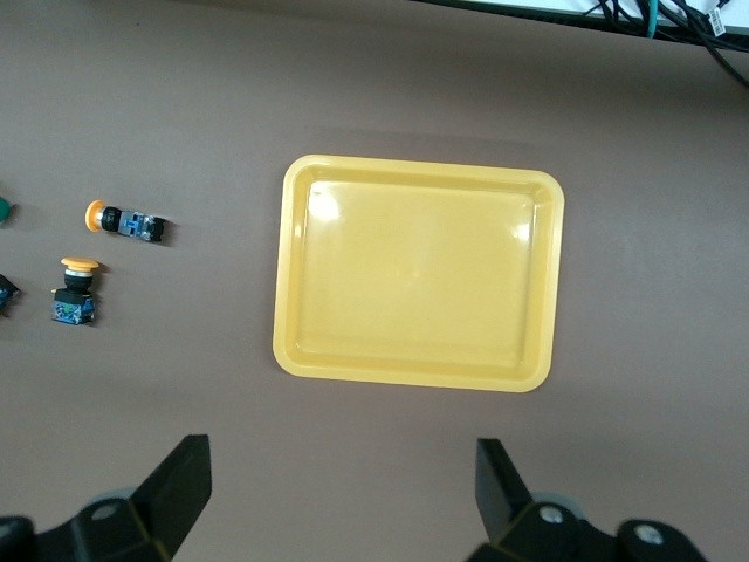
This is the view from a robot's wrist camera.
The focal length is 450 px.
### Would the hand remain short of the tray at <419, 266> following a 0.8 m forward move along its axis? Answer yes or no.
No.

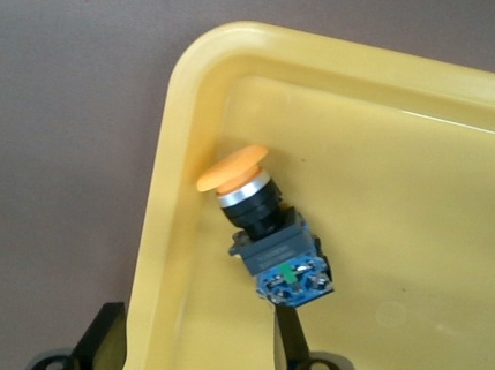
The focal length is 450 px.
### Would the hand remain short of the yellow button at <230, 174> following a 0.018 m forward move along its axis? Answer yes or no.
Yes.

